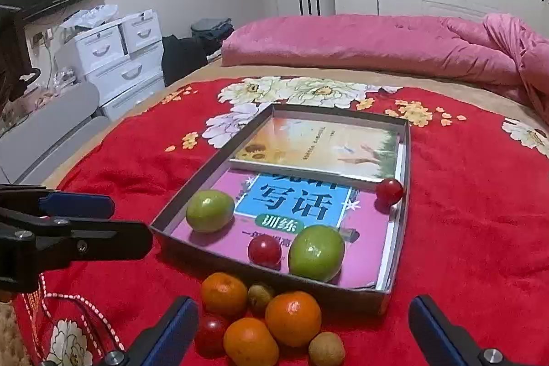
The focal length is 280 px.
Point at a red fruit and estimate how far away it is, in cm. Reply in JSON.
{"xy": [264, 249], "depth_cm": 23.0}
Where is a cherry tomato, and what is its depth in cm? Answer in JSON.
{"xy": [390, 191], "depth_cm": 27.8}
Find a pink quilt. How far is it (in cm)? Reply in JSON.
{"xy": [499, 58], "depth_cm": 54.1}
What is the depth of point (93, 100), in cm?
95.1
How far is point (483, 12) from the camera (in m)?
1.578
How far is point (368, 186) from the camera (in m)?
0.312
